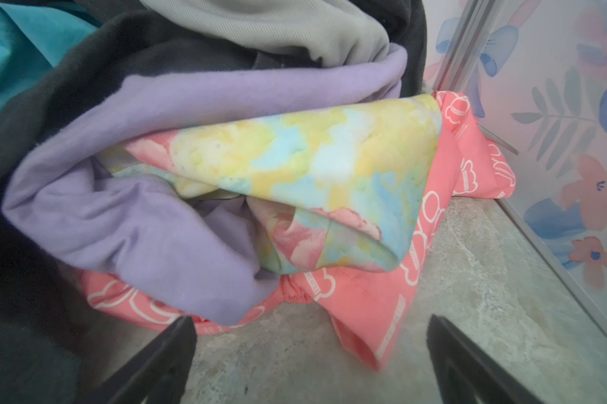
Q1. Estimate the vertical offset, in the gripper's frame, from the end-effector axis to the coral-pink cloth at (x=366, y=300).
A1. Down: 3.5 cm

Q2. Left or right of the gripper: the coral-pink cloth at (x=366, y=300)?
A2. Right

